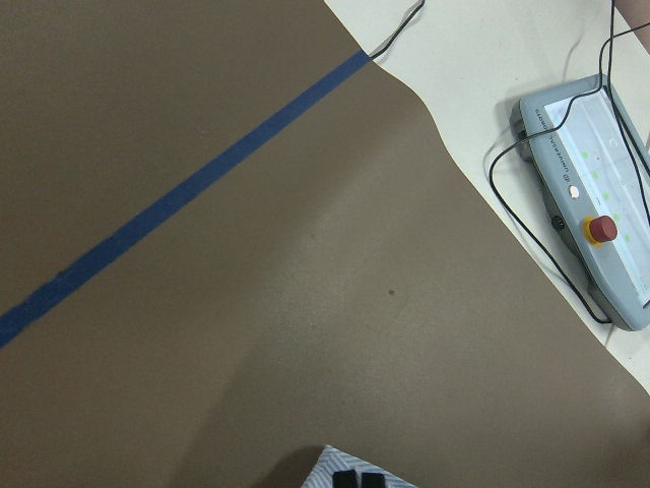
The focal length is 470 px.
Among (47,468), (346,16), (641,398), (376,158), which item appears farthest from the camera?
(346,16)

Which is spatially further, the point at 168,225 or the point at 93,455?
the point at 168,225

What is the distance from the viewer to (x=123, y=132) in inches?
9.15

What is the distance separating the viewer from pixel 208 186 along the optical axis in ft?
0.809

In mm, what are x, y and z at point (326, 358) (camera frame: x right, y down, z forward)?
(1, 60, 253)

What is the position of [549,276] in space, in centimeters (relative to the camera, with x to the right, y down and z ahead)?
(25.1, 3.3, 52.8)

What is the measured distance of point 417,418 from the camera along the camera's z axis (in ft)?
0.889

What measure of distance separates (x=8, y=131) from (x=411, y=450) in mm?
256

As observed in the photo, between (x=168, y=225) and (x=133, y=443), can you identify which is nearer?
(x=133, y=443)

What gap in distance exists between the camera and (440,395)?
0.283 meters

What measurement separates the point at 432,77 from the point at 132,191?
0.394 metres

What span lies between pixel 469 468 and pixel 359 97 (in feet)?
0.790

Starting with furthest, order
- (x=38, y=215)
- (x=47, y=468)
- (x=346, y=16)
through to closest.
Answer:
(x=346, y=16) > (x=38, y=215) > (x=47, y=468)

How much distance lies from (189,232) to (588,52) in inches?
28.51

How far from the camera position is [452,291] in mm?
309

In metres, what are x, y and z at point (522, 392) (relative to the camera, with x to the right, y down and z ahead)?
(0.132, 0.098, 0.316)

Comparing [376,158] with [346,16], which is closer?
[376,158]

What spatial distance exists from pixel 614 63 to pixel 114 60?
2.558 feet

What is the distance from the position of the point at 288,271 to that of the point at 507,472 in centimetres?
18.6

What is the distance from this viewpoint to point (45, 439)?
0.185m

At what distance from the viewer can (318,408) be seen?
0.799 feet

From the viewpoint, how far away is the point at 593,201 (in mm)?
552

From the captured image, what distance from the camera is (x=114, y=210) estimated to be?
0.221 meters
